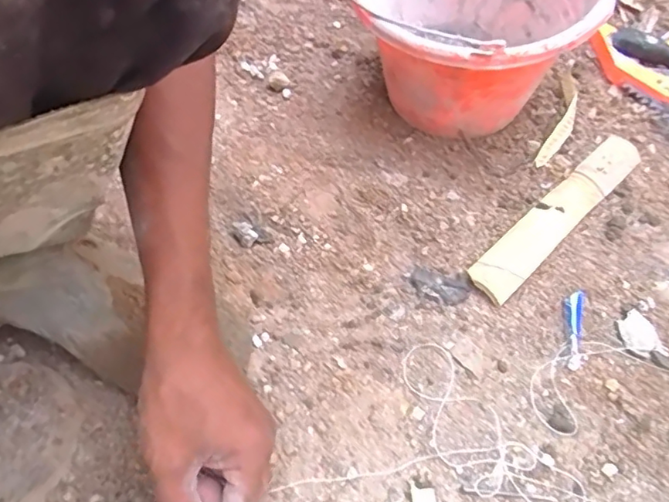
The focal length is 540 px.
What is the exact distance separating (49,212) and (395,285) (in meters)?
0.304

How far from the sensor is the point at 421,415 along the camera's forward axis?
433mm

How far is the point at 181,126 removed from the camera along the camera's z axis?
1.065ft

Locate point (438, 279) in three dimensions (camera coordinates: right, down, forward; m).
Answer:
(0.095, 0.026, 0.498)

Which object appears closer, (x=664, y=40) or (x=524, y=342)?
(x=524, y=342)

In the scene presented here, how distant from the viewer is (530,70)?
490 mm

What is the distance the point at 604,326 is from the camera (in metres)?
0.473

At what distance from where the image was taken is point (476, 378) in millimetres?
446

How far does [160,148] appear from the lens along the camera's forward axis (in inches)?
12.59

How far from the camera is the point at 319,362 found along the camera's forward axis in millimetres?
456

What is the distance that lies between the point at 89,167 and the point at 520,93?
16.35 inches

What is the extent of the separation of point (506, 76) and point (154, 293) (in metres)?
0.367

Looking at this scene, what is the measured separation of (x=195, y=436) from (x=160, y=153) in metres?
0.164

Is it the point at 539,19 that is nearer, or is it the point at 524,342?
the point at 524,342

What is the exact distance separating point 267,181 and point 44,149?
32.9 cm

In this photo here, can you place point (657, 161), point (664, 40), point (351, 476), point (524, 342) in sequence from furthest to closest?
point (664, 40) → point (657, 161) → point (524, 342) → point (351, 476)

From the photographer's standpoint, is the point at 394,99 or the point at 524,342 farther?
the point at 394,99

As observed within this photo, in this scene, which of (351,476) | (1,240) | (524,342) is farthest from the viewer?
(524,342)

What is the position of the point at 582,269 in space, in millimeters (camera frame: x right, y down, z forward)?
(229, 18, 504)

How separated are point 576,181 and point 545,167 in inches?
1.36

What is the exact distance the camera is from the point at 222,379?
1.047ft

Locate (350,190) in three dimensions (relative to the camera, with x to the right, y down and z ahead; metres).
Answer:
(0.016, -0.062, 0.555)

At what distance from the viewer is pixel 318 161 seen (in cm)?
57.9
